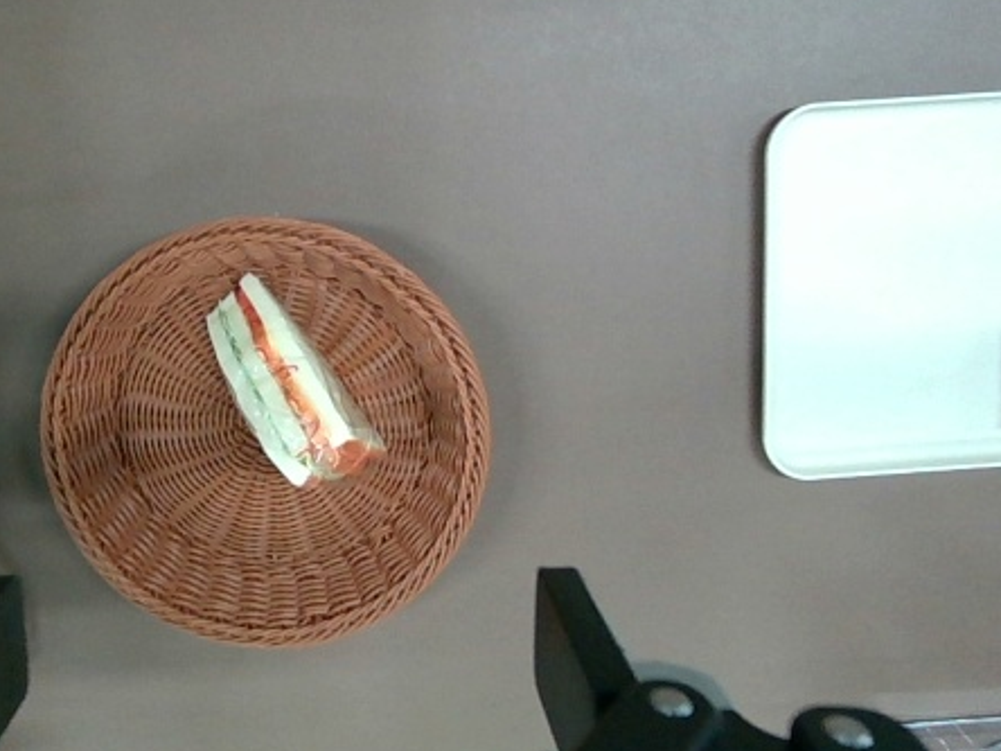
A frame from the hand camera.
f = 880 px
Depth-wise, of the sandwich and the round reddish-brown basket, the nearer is the sandwich.
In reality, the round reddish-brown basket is 29 cm wide.
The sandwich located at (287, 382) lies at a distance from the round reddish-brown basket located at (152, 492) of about 17 cm.
